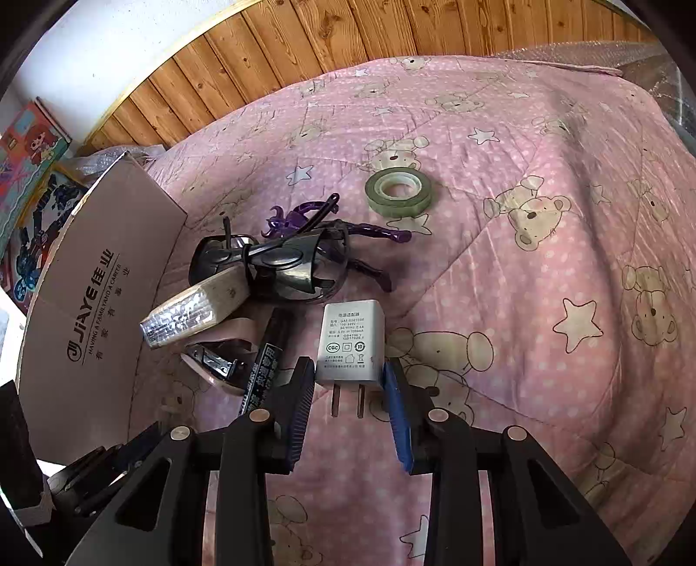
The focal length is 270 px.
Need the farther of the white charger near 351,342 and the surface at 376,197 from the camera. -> It's the surface at 376,197.
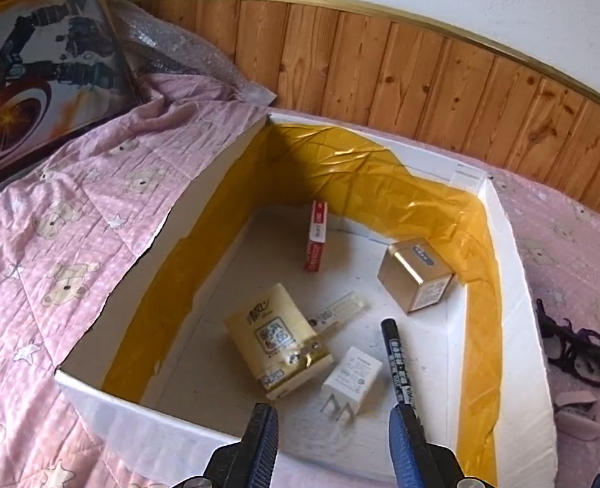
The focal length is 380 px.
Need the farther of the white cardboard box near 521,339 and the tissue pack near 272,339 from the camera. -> It's the tissue pack.
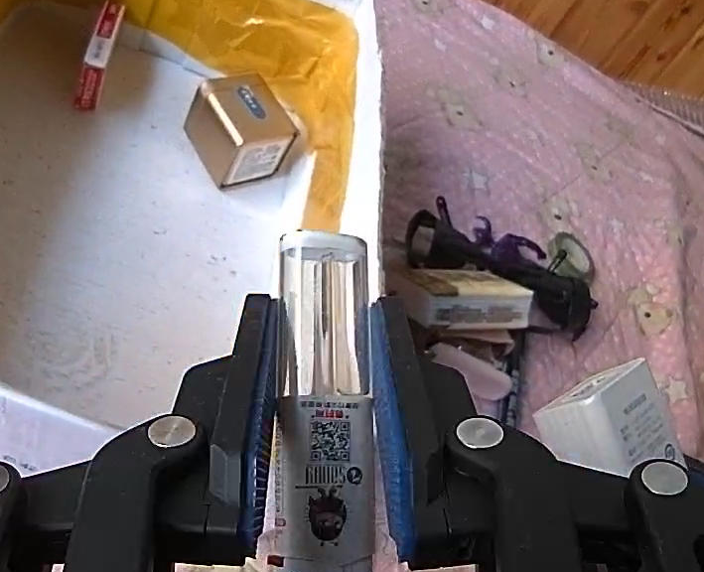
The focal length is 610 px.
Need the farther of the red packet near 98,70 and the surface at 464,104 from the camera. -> It's the surface at 464,104.
